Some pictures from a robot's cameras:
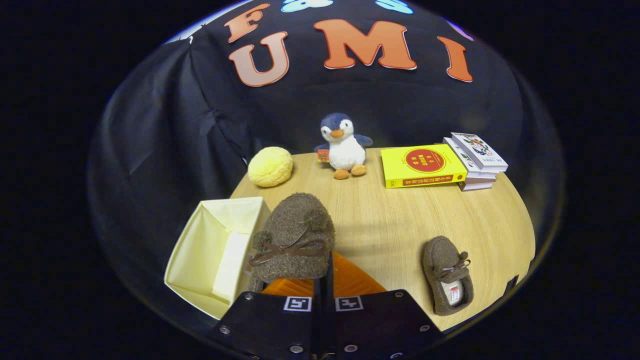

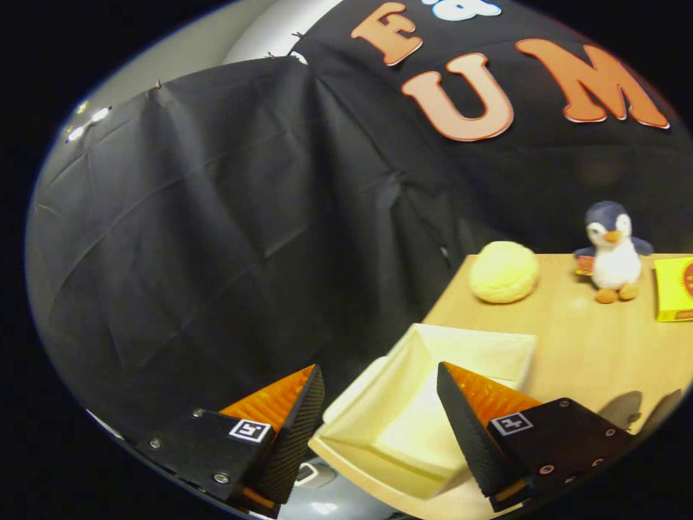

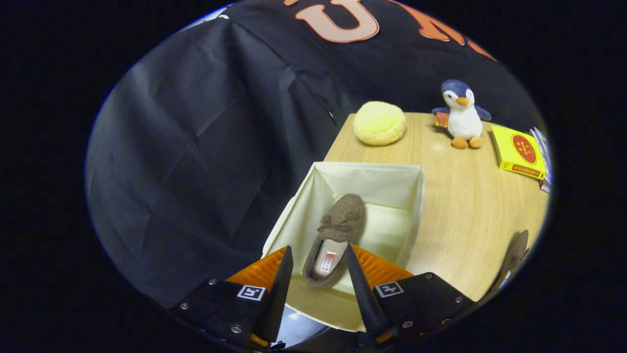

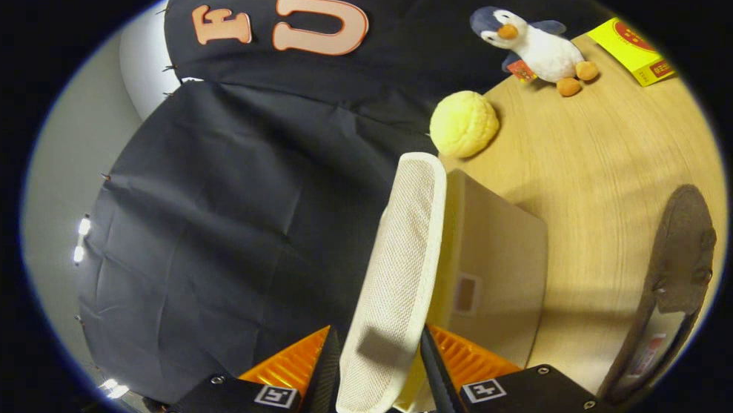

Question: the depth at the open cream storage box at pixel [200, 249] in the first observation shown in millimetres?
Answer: 277 mm

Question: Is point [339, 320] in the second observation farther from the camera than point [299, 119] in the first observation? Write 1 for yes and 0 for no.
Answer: 1

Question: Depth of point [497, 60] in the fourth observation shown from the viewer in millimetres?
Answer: 484 mm

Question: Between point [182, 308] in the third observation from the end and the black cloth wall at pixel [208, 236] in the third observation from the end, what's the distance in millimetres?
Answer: 245 mm

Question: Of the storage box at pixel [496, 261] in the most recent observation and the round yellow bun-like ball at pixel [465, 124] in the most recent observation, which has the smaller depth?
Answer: the storage box

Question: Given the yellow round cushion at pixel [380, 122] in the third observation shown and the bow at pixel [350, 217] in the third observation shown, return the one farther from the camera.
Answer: the yellow round cushion

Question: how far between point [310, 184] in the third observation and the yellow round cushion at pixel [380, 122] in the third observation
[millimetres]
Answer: 285 mm

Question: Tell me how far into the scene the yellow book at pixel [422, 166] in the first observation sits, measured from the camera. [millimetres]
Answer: 435 mm

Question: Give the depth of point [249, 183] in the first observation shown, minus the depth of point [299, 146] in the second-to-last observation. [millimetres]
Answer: -252 mm

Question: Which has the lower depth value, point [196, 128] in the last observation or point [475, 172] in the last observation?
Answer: point [475, 172] in the last observation

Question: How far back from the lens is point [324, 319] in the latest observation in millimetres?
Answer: 713 mm

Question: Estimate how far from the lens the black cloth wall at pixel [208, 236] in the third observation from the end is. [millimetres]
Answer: 624 mm

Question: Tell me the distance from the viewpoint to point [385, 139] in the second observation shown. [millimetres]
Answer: 845 mm

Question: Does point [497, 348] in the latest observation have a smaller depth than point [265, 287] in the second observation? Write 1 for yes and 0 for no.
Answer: 1

